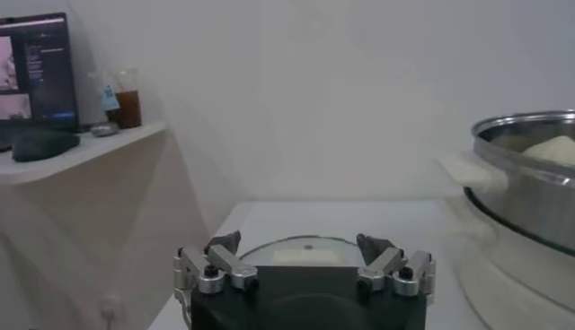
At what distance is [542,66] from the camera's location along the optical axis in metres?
0.525

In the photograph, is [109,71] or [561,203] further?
[109,71]

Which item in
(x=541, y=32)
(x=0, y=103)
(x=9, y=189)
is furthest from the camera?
(x=9, y=189)

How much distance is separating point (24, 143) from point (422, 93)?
27.90 inches

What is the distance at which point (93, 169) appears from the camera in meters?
0.780

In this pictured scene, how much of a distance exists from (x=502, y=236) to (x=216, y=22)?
61.1 centimetres

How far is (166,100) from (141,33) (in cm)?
15.3

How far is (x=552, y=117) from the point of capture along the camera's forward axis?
0.387 meters

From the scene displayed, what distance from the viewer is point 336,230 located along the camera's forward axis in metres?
0.559

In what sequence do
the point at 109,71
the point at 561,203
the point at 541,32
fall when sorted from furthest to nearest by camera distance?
the point at 109,71
the point at 541,32
the point at 561,203

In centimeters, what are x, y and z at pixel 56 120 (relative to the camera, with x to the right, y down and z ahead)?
(-55.4, -10.9, 69.5)

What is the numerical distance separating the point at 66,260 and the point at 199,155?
610 mm

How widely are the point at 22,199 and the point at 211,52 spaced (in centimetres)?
74.9

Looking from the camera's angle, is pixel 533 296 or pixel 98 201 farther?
pixel 98 201

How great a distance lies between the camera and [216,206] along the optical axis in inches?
29.40

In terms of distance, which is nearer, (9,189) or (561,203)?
(561,203)

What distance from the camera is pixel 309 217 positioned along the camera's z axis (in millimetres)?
610

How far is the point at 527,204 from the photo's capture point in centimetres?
26.2

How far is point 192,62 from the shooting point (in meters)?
0.647

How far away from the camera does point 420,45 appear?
555 millimetres

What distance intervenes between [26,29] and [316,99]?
2.290ft

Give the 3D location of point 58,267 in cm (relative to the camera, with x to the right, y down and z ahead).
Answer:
(-73.2, 32.3, 92.9)

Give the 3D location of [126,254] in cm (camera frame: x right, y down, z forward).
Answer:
(-47.5, 25.7, 85.5)
